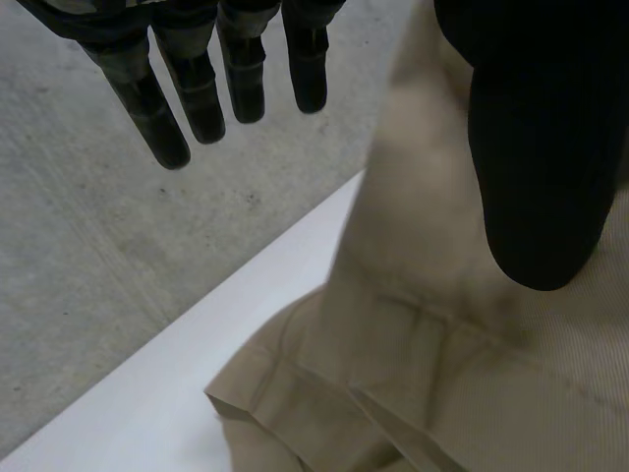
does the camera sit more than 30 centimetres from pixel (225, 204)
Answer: Yep.
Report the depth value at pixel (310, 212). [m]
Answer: Around 0.658 metres.
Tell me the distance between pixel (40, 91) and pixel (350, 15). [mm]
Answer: Around 589 millimetres.
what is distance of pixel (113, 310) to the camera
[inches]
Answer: Around 18.5 inches.
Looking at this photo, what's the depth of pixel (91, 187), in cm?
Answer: Around 46.9 centimetres.
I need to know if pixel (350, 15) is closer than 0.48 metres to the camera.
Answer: Nope.
